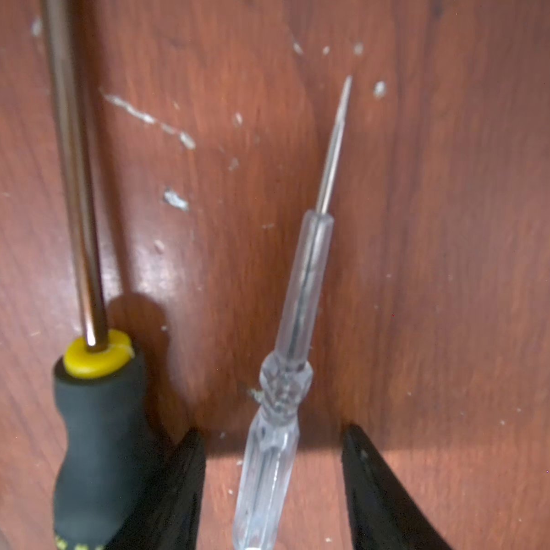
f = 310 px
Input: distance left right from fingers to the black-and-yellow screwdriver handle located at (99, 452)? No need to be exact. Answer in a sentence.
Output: The lateral shift required before the jaws line up with the black-and-yellow screwdriver handle located at (99, 452) is 4 cm left.
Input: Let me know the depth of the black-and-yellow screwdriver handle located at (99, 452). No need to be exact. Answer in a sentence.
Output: From where the picture was taken, the black-and-yellow screwdriver handle located at (99, 452) is about 7 cm away.
